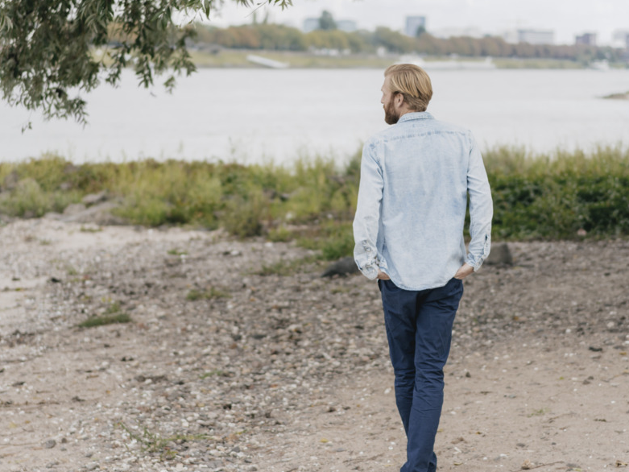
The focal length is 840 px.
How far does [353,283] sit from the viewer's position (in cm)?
879

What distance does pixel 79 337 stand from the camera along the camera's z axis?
23.8ft

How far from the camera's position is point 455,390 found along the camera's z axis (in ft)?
18.2

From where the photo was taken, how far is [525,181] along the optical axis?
39.5 feet

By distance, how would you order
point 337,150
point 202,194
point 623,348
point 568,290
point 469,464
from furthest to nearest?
point 337,150, point 202,194, point 568,290, point 623,348, point 469,464

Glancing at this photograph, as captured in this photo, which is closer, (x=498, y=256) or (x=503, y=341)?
(x=503, y=341)

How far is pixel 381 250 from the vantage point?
11.6 ft

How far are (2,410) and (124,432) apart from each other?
98cm

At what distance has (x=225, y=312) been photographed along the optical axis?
26.0 ft

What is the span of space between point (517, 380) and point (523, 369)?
0.25m

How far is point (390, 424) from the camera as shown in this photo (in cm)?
497

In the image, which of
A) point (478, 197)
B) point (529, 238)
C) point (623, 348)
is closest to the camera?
point (478, 197)

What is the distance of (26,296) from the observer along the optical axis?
8750 mm

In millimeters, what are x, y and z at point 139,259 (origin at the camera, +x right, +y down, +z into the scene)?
(-2157, 293, 10412)

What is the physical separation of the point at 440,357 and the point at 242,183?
11.6 m

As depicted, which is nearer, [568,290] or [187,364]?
[187,364]

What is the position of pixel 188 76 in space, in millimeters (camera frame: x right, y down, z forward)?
(-1117, -1424, 7478)

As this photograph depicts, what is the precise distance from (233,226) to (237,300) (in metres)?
3.49

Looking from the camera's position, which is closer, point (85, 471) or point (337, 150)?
point (85, 471)

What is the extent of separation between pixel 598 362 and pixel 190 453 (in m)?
2.87

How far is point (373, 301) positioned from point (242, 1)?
14.6ft

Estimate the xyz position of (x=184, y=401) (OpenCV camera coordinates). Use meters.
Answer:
(-0.88, 1.12, 5.72)

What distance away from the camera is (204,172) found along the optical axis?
15.8m
